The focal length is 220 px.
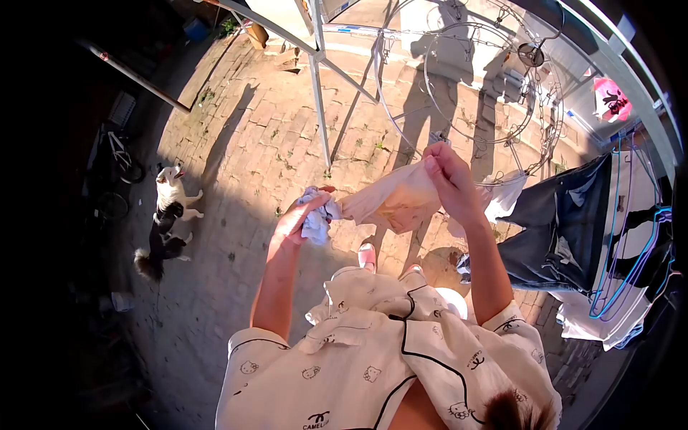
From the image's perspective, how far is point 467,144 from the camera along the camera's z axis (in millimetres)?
1325

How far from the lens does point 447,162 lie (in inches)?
9.92

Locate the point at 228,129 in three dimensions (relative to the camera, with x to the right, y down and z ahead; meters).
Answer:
(-1.164, -0.788, 1.682)

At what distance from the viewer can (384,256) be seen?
52.52 inches

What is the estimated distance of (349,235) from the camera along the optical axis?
1.385m

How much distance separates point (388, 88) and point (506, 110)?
93.7 cm

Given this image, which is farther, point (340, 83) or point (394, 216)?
point (340, 83)

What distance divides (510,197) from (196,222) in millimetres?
2104

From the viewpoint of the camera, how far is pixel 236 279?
4.686ft

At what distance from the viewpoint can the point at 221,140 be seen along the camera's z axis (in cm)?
168.6

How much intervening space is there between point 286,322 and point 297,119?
61.24 inches

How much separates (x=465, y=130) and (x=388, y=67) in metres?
0.779

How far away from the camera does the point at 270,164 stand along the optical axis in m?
1.547

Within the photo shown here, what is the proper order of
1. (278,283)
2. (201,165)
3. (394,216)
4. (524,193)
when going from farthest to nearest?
(201,165)
(524,193)
(394,216)
(278,283)

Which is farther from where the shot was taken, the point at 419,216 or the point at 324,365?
the point at 419,216

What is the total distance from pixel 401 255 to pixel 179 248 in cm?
189.9

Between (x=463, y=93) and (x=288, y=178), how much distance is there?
1.469 meters

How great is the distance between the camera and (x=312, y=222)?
0.366 m

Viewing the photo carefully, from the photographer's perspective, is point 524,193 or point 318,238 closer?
point 318,238

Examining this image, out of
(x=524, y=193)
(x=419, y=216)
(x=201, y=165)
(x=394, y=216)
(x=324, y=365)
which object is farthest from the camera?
(x=201, y=165)

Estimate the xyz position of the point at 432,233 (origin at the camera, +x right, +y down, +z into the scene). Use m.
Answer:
(0.481, 0.113, 1.289)

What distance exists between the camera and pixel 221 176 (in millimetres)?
1629

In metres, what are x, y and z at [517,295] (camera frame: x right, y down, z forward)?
(1.071, 0.528, 1.079)
